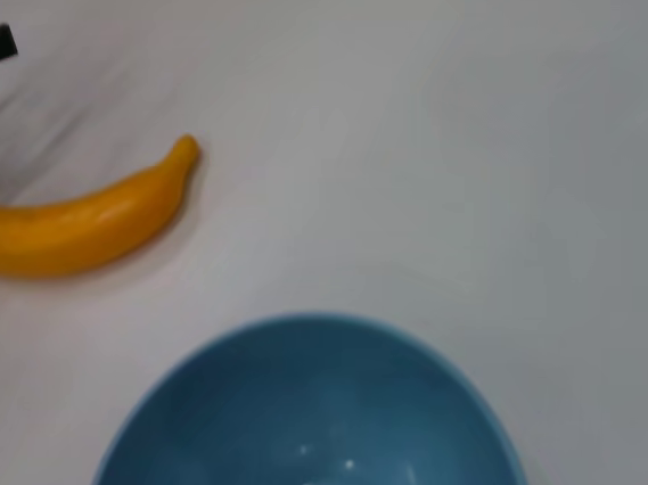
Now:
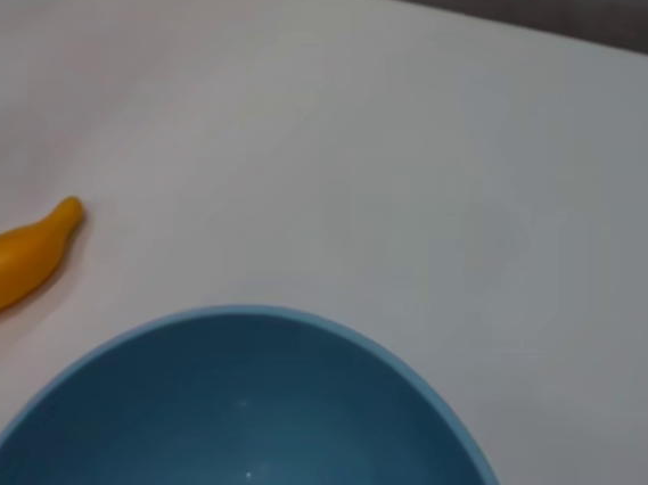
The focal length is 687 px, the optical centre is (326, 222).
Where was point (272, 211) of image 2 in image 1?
[389, 146]
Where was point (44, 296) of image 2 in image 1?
[168, 238]
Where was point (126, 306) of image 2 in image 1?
[246, 250]
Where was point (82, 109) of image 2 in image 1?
[190, 35]
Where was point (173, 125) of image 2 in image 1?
[282, 50]
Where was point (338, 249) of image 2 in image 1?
[461, 190]
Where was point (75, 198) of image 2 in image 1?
[190, 136]
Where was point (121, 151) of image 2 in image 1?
[231, 82]
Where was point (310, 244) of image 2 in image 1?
[430, 184]
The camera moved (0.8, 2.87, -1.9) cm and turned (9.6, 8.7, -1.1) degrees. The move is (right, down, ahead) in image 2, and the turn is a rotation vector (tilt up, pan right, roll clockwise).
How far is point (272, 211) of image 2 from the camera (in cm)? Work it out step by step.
Match in image 1: (389, 146)
Lens distortion: small
With the camera's turn undone = (389, 146) rotated by (-9.6, -8.7, 1.1) degrees = (285, 262)
Disparity in y = 262 − 211 = 51 px
Pixels from centre = 262 − 222 = 40 px
Depth = (focal length × move down − pixels from centre × move ahead) / disparity = (687 × 2.87 − 40 × (-1.9)) / 51 = (1971.69 − (-76)) / 51 = 2047.69 / 51 = 40.2 cm
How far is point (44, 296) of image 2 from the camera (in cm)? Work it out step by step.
Match in image 1: (168, 238)
Lens distortion: small
With the camera's turn undone = (168, 238) rotated by (-9.6, -8.7, 1.1) degrees = (48, 354)
Disparity in y = 354 − 296 = 58 px
Pixels from centre = 354 − 222 = 132 px
Depth = (focal length × move down − pixels from centre × move ahead) / disparity = (687 × 2.87 − 132 × (-1.9)) / 58 = (1971.69 − (-250.8)) / 58 = 2222.49 / 58 = 38.3 cm
